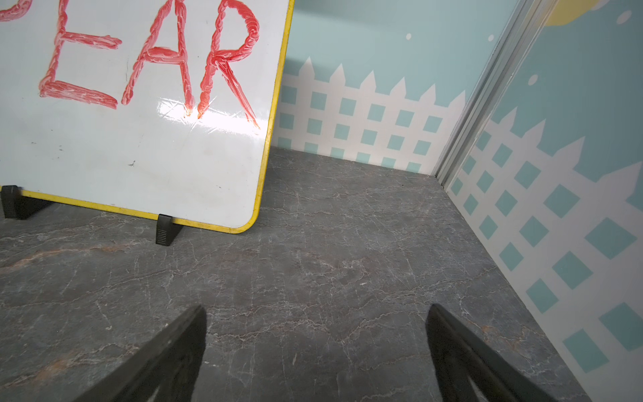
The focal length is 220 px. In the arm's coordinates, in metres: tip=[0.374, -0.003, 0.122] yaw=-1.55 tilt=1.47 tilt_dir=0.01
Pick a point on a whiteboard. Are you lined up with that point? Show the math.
Whiteboard: pixel (144, 158)
Where the gripper would land if lowered vertically: below the picture
Error right in the picture ≈ -0.185 m
Error up in the picture ≈ 0.168 m
Picture right, in the arm's axes = (cos(yaw), sin(yaw)) = (cos(-1.55), sin(-1.55)) = (0.021, -1.000)
Picture up, in the arm's axes = (-sin(yaw), cos(yaw)) = (1.000, 0.021)
Move = error right × picture right + error up × picture up = -0.185 × (0.021, -1.000) + 0.168 × (1.000, 0.021) = (0.164, 0.189) m
Target = tip + move = (0.374, -0.003) + (0.164, 0.189) = (0.538, 0.186) m
Length of the move = √(0.164² + 0.189²) = 0.250 m
Lined up (within 0.02 m)? 0.250 ≥ 0.02, so no
